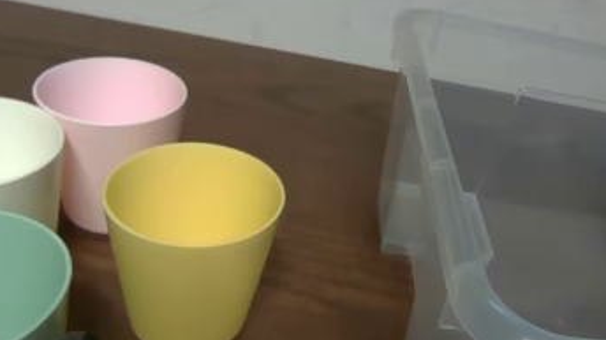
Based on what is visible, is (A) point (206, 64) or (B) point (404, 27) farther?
(A) point (206, 64)

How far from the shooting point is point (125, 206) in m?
0.276

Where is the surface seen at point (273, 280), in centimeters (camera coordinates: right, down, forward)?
(-1.6, 6.4, 33.9)

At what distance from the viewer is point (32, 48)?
53.4 centimetres

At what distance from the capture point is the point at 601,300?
0.355m

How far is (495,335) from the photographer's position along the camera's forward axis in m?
0.148

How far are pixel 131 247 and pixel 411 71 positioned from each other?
5.92 inches

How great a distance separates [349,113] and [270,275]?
0.220 m

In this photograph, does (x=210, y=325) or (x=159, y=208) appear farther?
(x=159, y=208)

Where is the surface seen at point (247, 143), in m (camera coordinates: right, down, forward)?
(-0.042, -0.021, 0.456)

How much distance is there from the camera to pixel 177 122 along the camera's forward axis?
1.063ft

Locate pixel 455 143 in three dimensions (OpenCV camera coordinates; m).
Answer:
(0.109, -0.019, 0.399)

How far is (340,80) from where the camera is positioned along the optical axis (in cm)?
57.6

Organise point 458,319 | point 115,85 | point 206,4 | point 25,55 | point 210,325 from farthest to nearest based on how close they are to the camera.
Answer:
1. point 206,4
2. point 25,55
3. point 115,85
4. point 210,325
5. point 458,319

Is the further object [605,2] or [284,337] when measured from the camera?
[605,2]

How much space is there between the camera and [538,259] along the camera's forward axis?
38.1cm

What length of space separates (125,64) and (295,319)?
181mm

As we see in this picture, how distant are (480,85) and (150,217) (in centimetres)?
22.3

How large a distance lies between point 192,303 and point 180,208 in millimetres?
60

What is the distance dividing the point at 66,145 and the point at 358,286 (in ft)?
0.583

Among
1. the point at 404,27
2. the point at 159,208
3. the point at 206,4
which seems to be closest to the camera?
the point at 159,208

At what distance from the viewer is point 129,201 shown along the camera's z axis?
0.910ft

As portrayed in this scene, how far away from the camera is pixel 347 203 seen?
410 millimetres
